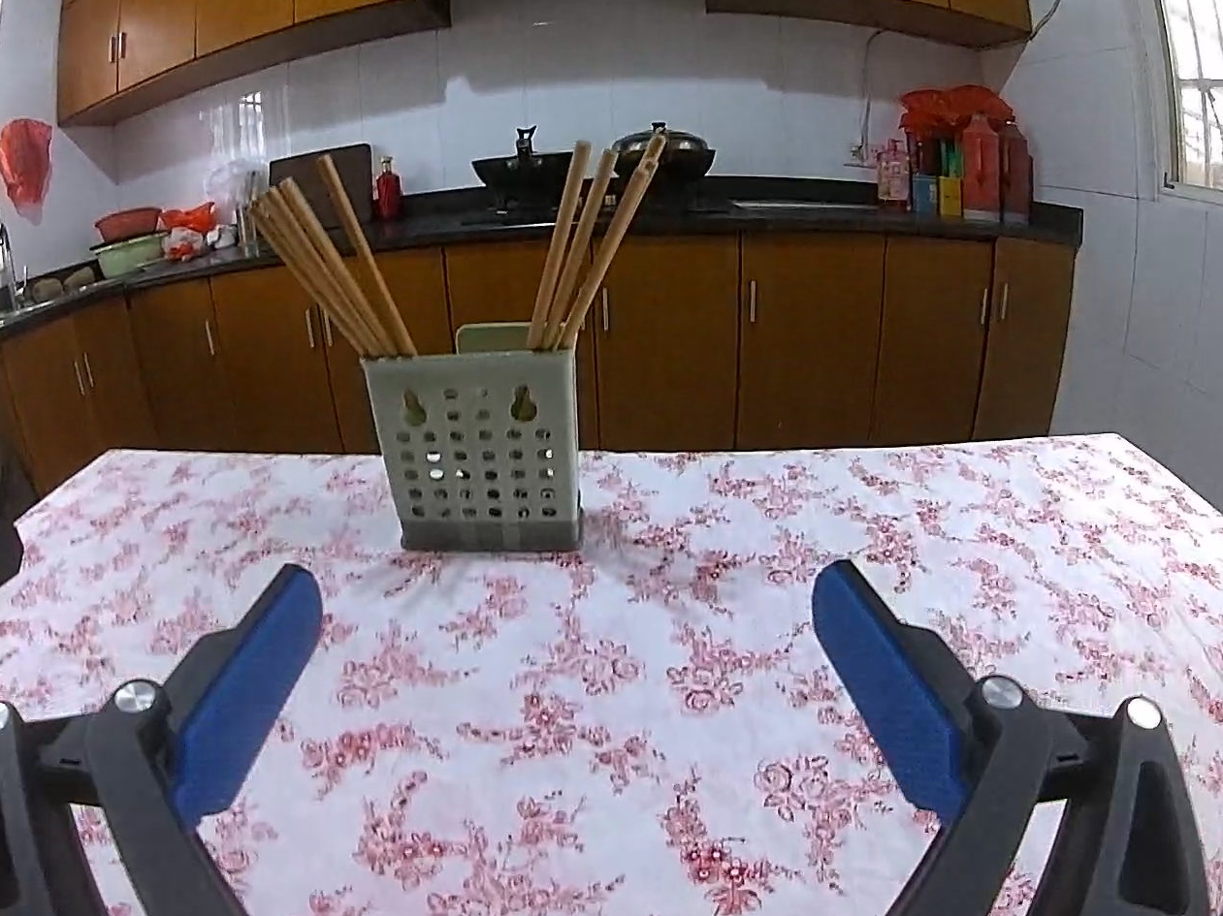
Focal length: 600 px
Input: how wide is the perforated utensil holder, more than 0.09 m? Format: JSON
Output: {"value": true}
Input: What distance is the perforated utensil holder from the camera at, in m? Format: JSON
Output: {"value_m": 0.367}
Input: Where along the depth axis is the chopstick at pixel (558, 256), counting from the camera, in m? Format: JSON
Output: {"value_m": 0.296}
